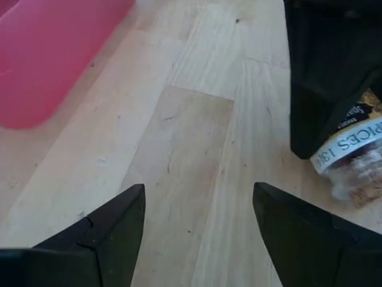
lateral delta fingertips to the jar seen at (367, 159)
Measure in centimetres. right 7.6 centimetres
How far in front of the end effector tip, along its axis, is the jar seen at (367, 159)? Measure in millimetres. 8 millimetres
